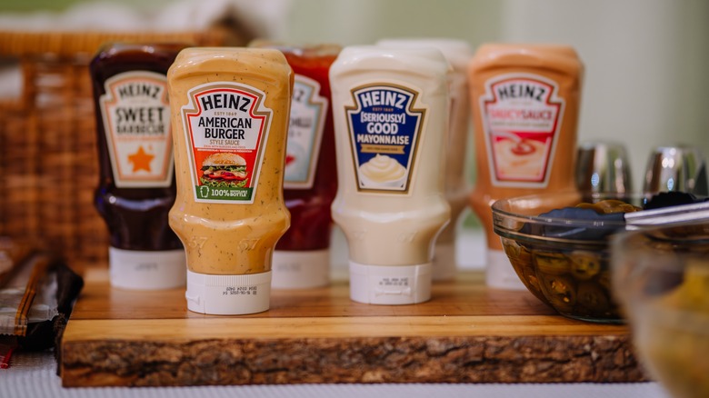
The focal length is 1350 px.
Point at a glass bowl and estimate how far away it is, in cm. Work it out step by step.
Location: (563, 253)
Edges: (515, 198), (623, 322)
Size in pixels = √((623 − 515)² + (322 − 198)²) = 164 px
Real size ≈ 9.9 cm
Distance from the camera = focal length × real size ÷ size in pixels = 1350 × 9.9 ÷ 164 = 81.5 cm
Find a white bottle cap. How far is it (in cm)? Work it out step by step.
Location: (228, 293)
Edges: (184, 293), (270, 293)
Size in pixels = 270 − 184 = 86 px
Real size ≈ 5.4 cm
Distance from the camera = focal length × real size ÷ size in pixels = 1350 × 5.4 ÷ 86 = 84.8 cm
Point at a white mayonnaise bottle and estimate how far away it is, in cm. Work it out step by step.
Location: (390, 166)
Edges: (390, 48), (392, 303)
Size in pixels = √((392 − 390)² + (303 − 48)²) = 255 px
Real size ≈ 16.6 cm
Distance from the camera = focal length × real size ÷ size in pixels = 1350 × 16.6 ÷ 255 = 87.9 cm
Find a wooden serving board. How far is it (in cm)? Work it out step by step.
Location: (337, 341)
Edges: (64, 336), (628, 341)
Size in pixels = √((628 − 64)² + (341 − 336)²) = 564 px
Real size ≈ 33.4 cm
Distance from the camera = focal length × real size ÷ size in pixels = 1350 × 33.4 ÷ 564 = 79.9 cm
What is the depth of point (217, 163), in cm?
84.2
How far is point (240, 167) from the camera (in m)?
0.842
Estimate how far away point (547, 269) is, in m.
0.817
